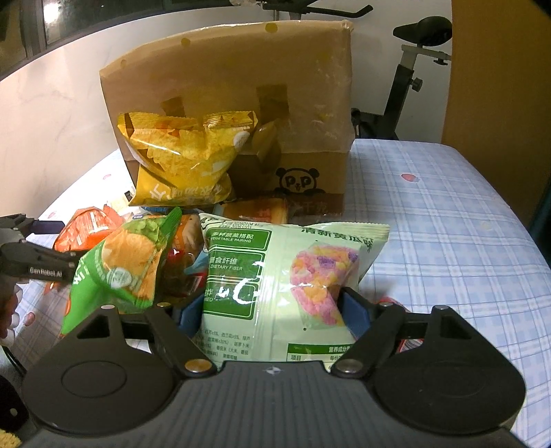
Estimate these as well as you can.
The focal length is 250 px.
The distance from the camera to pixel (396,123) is 893 mm.
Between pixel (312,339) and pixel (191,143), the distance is 178 mm.
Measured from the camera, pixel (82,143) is 895 mm away.
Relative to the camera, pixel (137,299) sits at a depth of 151 mm.
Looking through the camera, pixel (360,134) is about 1005 mm away.
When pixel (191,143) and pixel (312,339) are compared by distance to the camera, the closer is pixel (312,339).
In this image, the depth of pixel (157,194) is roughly 223 mm.
